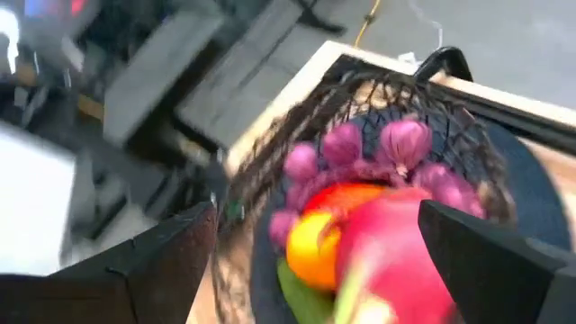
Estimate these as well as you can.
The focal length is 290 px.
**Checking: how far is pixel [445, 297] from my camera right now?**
Approx. 168 millimeters

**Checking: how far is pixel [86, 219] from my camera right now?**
Approx. 760 millimeters

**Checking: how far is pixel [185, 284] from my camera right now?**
Approx. 83 millimeters

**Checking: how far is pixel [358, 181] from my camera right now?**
Approx. 312 millimeters

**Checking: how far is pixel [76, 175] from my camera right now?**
Approx. 1103 millimeters

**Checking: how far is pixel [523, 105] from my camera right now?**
Approx. 294 millimeters

